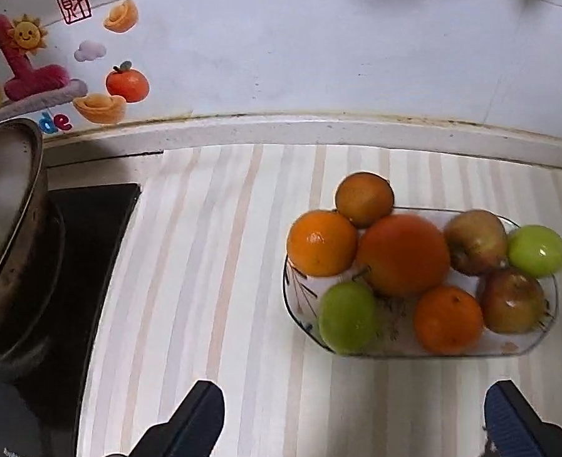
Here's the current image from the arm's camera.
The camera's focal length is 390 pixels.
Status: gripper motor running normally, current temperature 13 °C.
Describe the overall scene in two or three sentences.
A plate of assorted fruit sits on a surface with pale vertical stripes, next to a white wall decorated with colourful stickers. Part of a dark cooktop with a pan is visible on the left, and dark gripper fingers show at the bottom edge.
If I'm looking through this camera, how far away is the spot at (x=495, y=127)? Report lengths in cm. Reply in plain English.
The spot at (x=495, y=127) lies at roughly 41.8 centimetres from the camera.
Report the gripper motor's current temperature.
The gripper motor's current temperature is 13 °C.
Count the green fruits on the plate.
Two green fruits.
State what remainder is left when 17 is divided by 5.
The remainder is 2 when 17 is divided by 5.
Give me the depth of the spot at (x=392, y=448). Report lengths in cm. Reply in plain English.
The camera is separated from the spot at (x=392, y=448) by 28.4 centimetres.
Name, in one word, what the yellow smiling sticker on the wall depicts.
Sun
